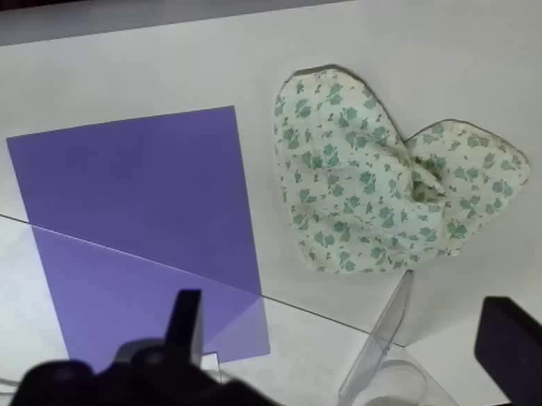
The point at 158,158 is 0.000 meters above the work surface.
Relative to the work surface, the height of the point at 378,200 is 0.026 meters.
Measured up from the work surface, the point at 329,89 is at 0.016 meters.
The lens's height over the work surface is 0.606 meters.
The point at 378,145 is 0.025 meters above the work surface.
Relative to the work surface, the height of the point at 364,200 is 0.023 meters.
